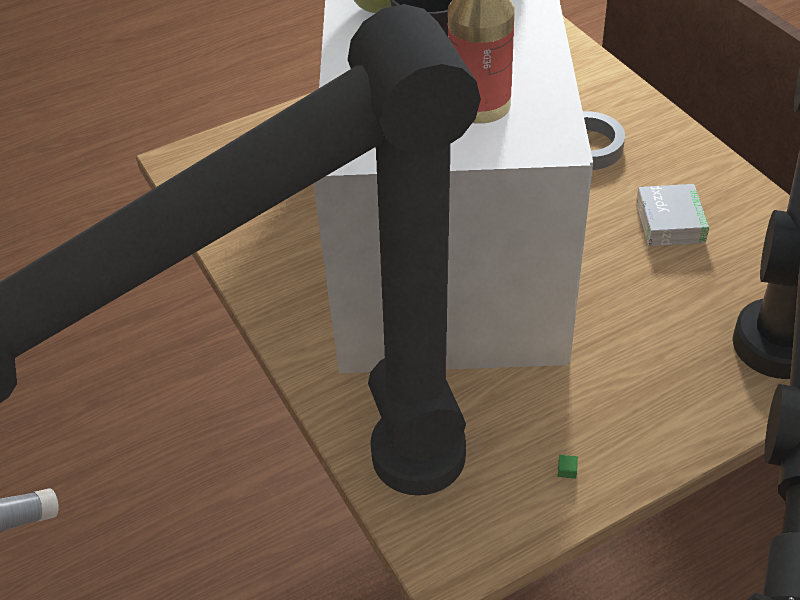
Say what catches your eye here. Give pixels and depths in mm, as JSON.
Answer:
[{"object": "block", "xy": [567, 466], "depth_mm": 1146}]

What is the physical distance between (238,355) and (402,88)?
1.426 metres

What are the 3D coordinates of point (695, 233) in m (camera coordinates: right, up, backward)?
(0.382, 0.086, -1.375)

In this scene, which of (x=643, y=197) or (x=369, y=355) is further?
(x=643, y=197)

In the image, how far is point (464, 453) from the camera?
1150 mm

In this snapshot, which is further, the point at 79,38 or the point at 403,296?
the point at 79,38

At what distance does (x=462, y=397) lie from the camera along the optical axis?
1234mm

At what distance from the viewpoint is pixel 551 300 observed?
3.863 feet

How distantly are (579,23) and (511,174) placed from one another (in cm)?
198.2

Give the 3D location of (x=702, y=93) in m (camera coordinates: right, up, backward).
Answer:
(0.492, 0.336, -1.732)

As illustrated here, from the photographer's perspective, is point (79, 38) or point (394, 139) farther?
point (79, 38)

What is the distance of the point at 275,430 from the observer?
6.558ft

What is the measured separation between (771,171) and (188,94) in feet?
5.234

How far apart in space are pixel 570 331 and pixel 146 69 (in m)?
1.941

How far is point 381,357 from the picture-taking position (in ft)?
4.087

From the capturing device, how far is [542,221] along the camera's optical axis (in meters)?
1.091

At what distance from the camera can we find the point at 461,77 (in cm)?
77.6

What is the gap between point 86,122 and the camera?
267.9 cm
